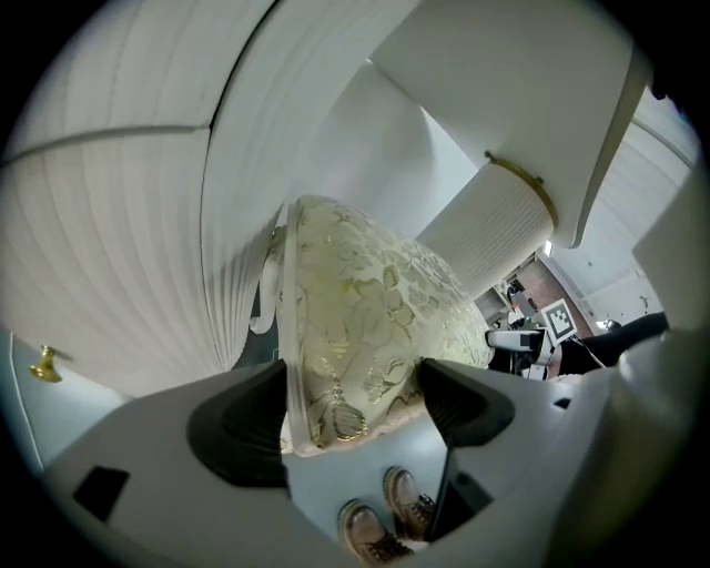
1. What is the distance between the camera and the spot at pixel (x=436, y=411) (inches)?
3.5 inches.
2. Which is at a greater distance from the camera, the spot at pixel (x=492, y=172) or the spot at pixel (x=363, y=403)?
The spot at pixel (x=492, y=172).
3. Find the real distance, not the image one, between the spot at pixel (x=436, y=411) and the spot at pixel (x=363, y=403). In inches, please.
2.0 inches.
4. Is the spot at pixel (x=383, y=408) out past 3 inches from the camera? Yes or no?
Yes.
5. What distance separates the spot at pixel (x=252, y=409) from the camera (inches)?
2.4 inches.
